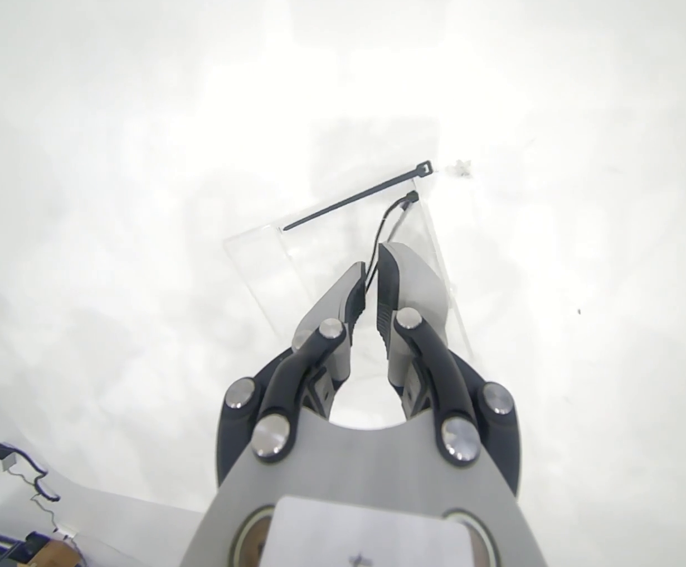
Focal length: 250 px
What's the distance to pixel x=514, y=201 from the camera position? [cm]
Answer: 11.5 cm.
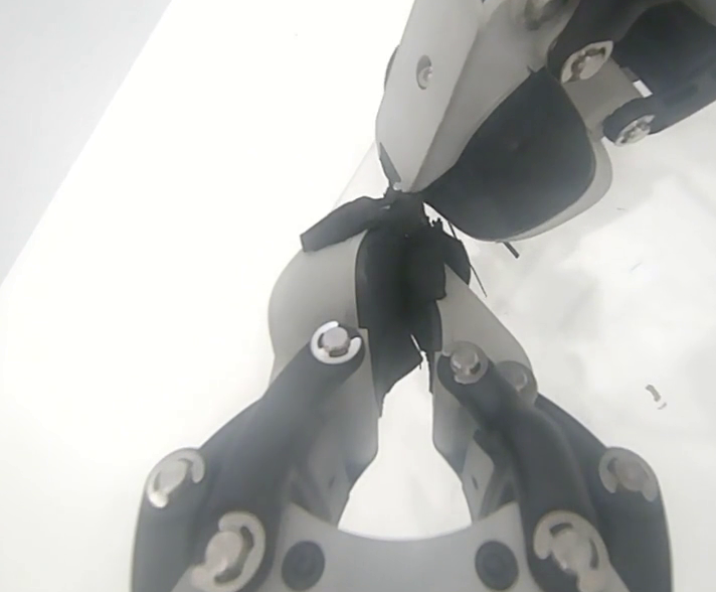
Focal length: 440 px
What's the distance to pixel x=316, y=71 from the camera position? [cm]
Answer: 27.0 cm.
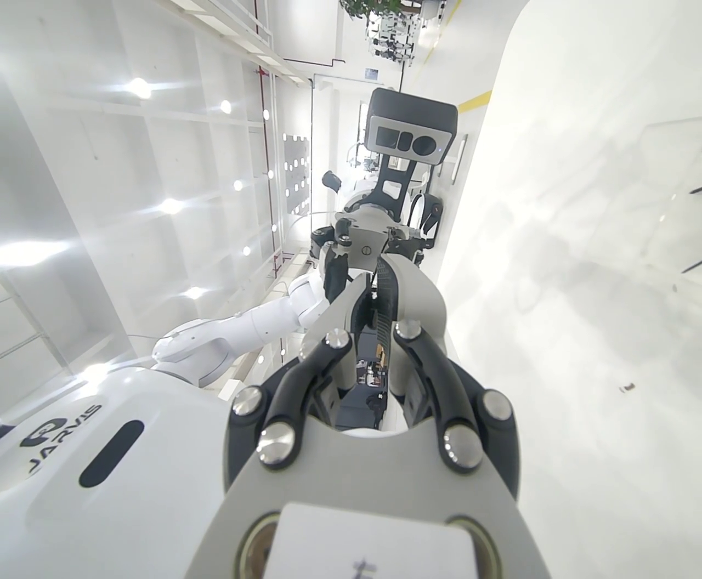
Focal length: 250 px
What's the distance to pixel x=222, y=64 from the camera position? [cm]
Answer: 492.9 cm.
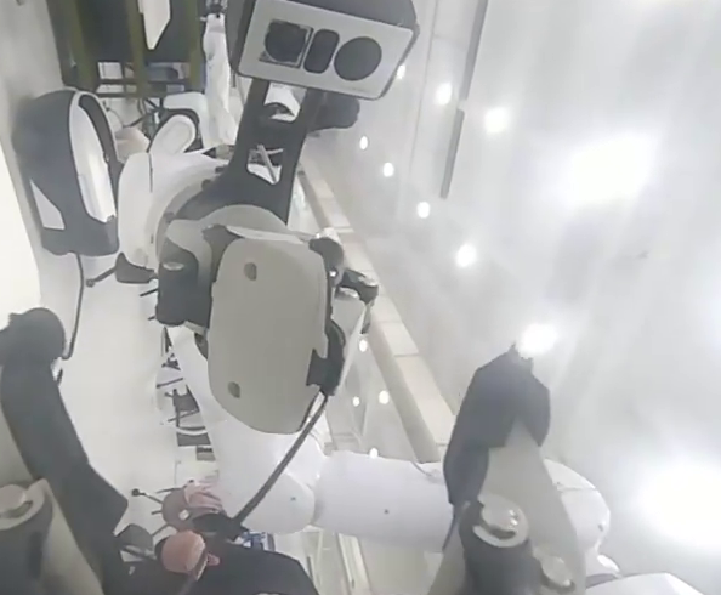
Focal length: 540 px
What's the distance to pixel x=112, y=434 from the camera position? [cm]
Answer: 338.1 cm.
